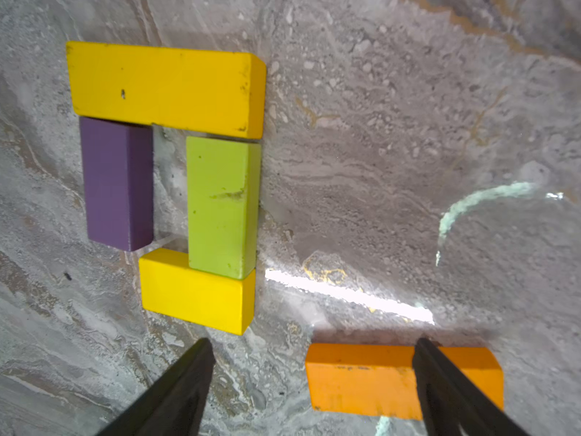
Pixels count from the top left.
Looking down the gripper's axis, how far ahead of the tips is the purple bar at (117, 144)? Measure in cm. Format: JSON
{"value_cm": 5.3}
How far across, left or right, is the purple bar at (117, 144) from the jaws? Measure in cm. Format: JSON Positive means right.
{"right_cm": -9.2}
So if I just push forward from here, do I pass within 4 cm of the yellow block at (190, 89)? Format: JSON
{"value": false}
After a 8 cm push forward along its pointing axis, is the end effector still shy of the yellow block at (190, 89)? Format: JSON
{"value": false}
